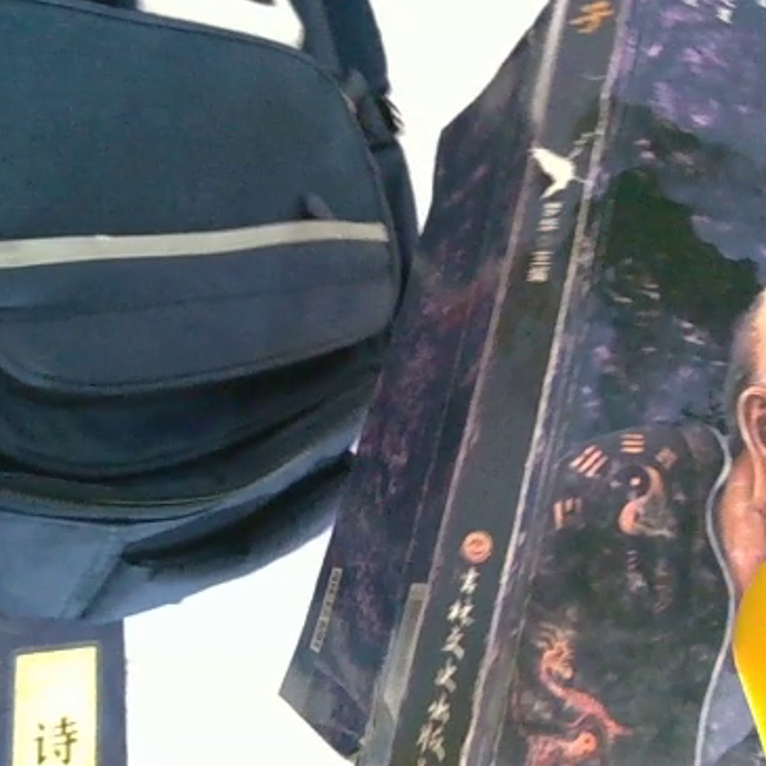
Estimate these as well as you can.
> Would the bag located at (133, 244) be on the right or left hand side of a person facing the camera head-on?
right
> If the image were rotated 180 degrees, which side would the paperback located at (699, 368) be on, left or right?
left
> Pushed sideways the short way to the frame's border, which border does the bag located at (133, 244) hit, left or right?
left
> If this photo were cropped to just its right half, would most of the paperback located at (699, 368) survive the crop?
yes
